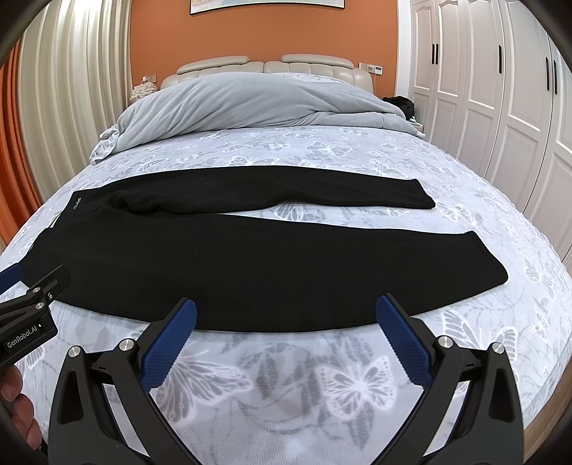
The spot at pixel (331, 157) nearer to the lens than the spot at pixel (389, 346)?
no
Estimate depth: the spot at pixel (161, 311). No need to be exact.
194mm
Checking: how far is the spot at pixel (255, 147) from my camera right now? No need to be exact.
629mm
